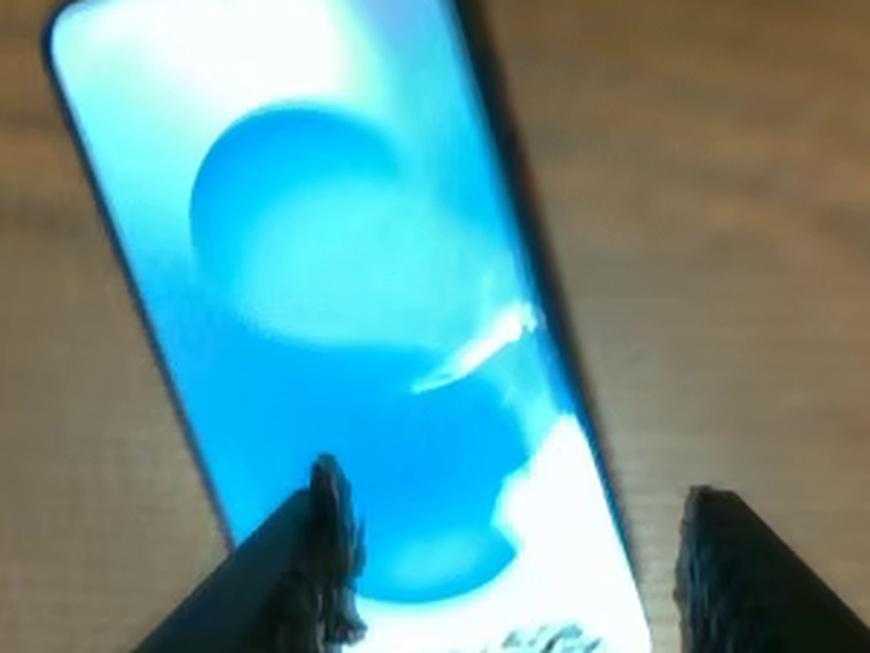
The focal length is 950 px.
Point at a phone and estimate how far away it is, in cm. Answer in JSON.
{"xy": [271, 65], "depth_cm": 16.6}
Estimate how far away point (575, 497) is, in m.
0.18
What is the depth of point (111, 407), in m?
0.19
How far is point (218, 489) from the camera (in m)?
0.18
